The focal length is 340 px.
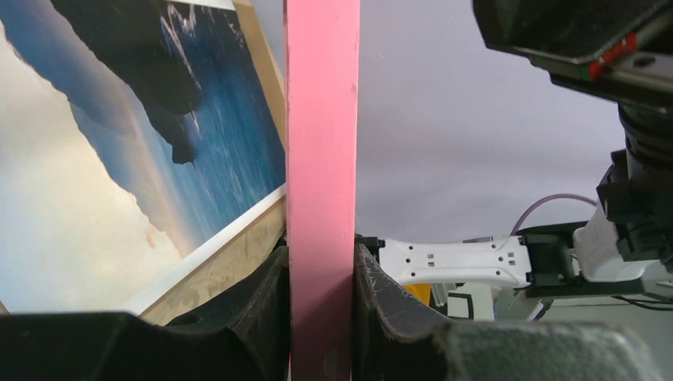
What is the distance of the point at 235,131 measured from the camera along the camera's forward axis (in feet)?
1.51

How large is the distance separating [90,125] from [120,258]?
4.59 inches

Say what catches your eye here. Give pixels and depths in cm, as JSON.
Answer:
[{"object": "brown sheet", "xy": [230, 262], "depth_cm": 41.8}]

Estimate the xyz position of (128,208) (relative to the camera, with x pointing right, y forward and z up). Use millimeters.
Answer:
(-194, 307, -13)

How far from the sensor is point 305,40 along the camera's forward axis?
0.307ft

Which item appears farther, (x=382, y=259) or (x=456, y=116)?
(x=456, y=116)

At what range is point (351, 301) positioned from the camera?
0.349 feet

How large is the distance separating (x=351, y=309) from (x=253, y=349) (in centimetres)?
4.5

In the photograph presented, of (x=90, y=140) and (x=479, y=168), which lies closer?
(x=90, y=140)

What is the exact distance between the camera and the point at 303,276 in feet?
0.34

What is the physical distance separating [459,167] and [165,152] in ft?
1.72

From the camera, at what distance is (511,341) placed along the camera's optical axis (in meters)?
0.03

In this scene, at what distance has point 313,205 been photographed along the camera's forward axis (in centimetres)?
10.1

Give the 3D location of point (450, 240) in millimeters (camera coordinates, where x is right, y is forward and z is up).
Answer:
(250, 783, -108)

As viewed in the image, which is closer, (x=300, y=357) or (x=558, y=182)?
(x=300, y=357)

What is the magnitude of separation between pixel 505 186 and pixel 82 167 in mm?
665

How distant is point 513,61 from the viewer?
0.54 metres

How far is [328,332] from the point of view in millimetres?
106
